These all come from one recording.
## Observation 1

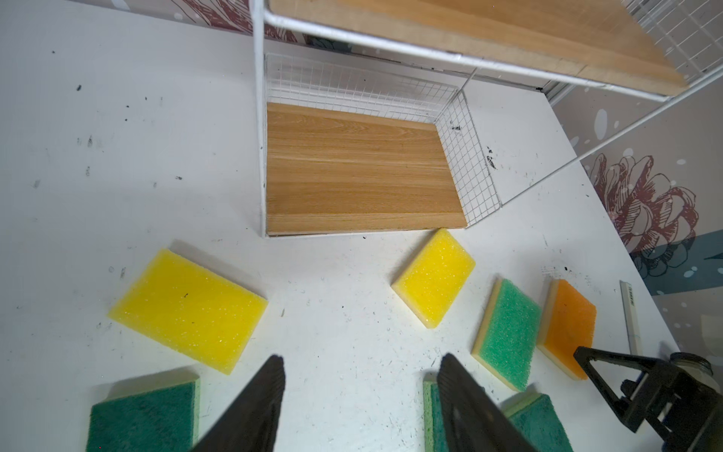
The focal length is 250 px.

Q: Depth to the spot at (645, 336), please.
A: The spot at (645, 336) sits about 17.2 in away.
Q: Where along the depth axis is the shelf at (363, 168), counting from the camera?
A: Looks like 14.7 in.
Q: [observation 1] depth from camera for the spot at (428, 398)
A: 11.2 in.
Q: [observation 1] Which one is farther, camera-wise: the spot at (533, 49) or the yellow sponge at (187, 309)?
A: I'd go with the yellow sponge at (187, 309).
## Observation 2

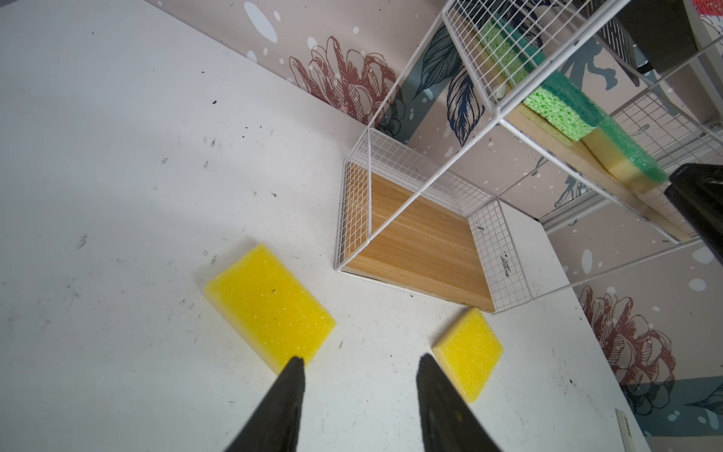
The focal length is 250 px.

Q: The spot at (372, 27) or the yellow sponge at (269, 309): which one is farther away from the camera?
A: I think the spot at (372, 27).
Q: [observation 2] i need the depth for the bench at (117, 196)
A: Estimated at 9.6 in.
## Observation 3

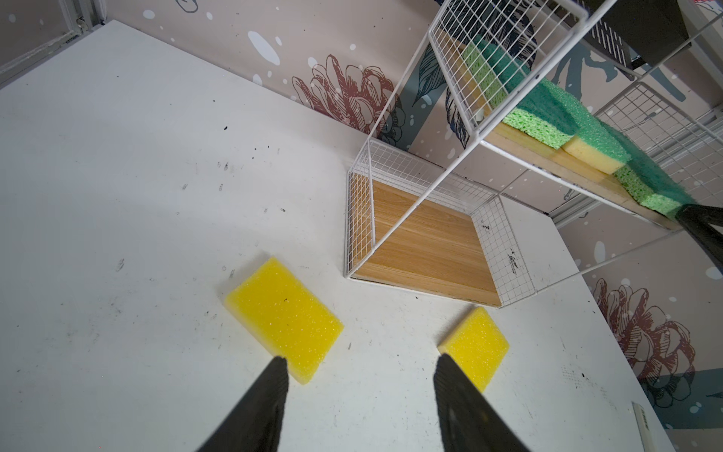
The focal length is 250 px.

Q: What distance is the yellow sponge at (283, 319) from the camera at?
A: The camera is 10.6 in from the yellow sponge at (283, 319).
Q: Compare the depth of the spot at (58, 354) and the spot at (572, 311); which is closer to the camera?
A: The spot at (58, 354), it seems.
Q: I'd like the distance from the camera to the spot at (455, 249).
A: Roughly 18.6 in from the viewpoint.
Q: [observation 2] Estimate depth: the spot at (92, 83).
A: The camera is 11.4 in from the spot at (92, 83).
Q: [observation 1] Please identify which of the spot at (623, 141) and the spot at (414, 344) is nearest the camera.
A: The spot at (414, 344).
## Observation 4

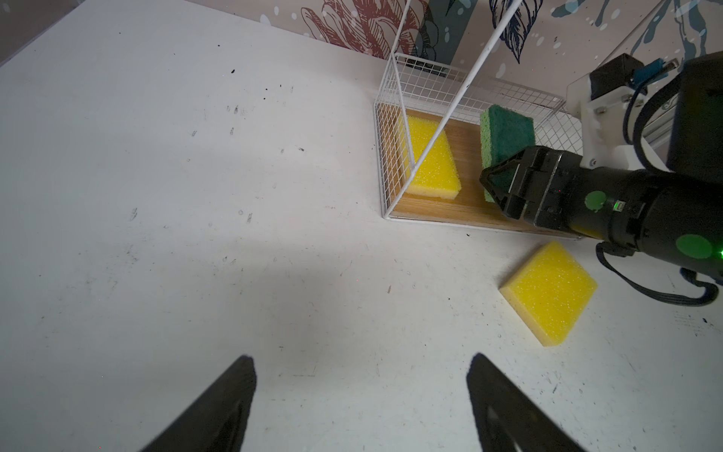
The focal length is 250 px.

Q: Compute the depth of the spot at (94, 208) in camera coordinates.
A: I'd estimate 9.0 in.
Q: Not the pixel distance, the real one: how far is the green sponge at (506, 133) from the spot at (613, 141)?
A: Straight line: 4.2 in.
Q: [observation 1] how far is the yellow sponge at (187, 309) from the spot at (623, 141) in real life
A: approx 33.6 in
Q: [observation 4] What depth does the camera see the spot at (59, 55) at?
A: About 11.9 in from the camera.
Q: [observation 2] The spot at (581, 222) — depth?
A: It's roughly 30.0 in from the lens.
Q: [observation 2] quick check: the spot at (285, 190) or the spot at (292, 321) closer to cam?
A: Going with the spot at (292, 321).
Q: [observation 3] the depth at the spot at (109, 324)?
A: Somewhere near 8.8 in.
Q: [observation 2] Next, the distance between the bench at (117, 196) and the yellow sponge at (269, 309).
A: Approximately 7.1 in.
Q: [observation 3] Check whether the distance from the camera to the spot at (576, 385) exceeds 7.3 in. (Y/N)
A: Y
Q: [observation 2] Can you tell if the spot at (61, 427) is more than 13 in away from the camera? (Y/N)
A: N
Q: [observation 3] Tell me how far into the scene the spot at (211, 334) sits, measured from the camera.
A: Looks like 10.0 in.
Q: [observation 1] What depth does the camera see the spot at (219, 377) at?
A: It's roughly 9.6 in from the lens.
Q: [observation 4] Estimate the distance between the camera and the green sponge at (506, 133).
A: It's roughly 12.4 in from the lens.
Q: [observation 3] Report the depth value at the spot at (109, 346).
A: The depth is 8.5 in.
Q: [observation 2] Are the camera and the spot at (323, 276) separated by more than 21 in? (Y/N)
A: N
